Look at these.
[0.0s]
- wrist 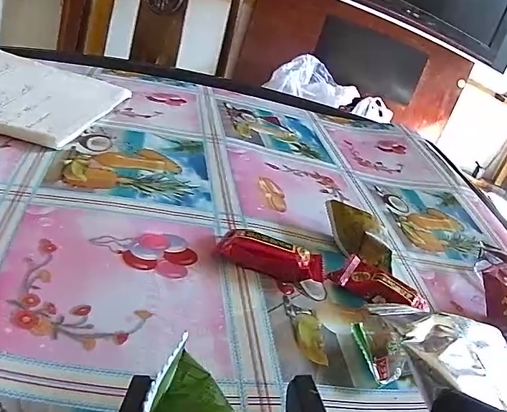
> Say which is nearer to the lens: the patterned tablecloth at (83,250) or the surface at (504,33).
the patterned tablecloth at (83,250)
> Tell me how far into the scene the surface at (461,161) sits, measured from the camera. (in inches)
84.3 in
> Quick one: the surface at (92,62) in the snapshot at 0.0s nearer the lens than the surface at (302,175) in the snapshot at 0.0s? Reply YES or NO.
NO
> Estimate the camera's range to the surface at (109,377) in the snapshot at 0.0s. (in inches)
7.0 in
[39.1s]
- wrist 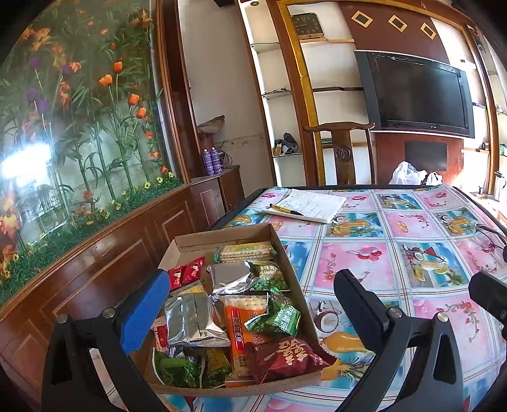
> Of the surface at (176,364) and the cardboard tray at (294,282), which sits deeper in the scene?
the cardboard tray at (294,282)
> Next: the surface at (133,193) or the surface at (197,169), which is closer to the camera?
the surface at (133,193)
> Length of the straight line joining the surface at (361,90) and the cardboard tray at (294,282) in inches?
65.8 in
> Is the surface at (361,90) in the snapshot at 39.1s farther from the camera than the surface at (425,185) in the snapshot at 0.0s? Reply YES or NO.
YES
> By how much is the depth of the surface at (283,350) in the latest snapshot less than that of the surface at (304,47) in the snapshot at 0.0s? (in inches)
58.6 in
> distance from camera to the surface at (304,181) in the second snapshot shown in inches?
64.6 in
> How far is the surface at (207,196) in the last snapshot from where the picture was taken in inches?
59.9 in
